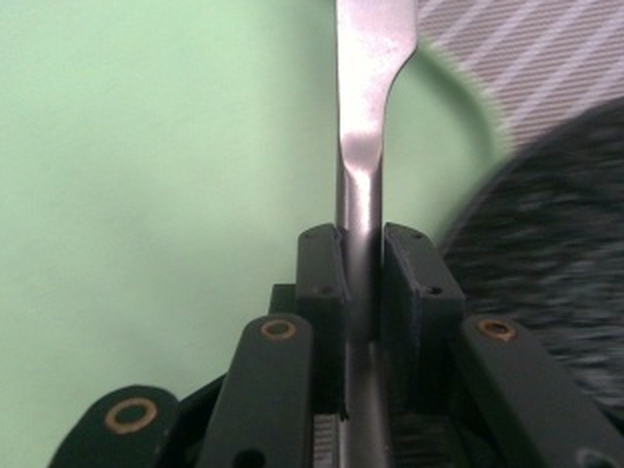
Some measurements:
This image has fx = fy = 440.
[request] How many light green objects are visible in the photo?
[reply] One light green object.
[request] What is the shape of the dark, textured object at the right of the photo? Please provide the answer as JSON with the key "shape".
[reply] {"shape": "round"}
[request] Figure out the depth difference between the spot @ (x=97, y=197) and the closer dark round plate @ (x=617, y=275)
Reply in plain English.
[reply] Just about 1.0 inches.
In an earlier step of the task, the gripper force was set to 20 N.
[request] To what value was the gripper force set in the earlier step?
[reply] The gripper force was set to 20 N.
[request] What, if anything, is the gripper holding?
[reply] The gripper is holding a silver metal knife between its jaws.
